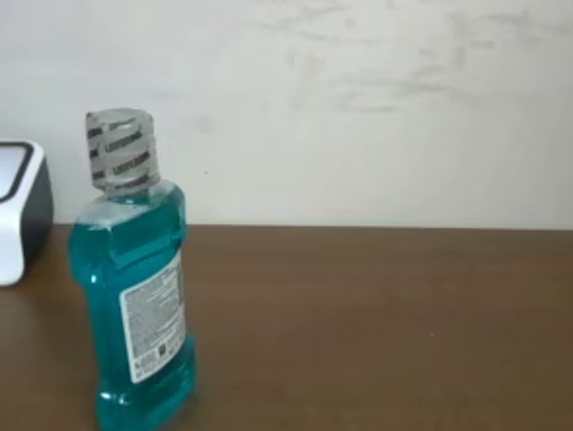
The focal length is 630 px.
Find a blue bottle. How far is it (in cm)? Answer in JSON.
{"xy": [127, 238], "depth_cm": 30.2}
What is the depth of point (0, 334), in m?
0.46
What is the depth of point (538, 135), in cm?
58.1
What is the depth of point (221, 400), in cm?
39.1
